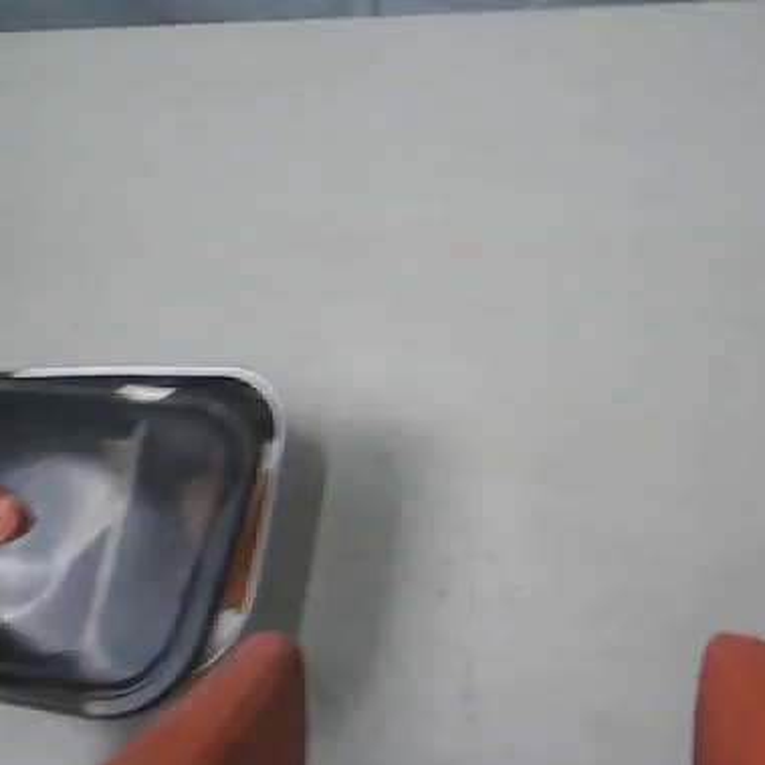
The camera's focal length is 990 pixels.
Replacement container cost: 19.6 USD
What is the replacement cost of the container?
19.6 USD

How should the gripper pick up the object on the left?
Gently by its sides, keeping it level.

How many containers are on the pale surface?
There is one container.

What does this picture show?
A shiny, rounded-corner container with a dark, clear-looking lid sits at the left of a plain pale surface, with reddish-orange gripper tips at the bottom edge.

In the left-right direction, how far is the box at column 263, row 432 from the fingers? Round it. Reply in plain English.
The left/right gap between the gripper fingers and the box at column 263, row 432 measures 11 centimetres left.

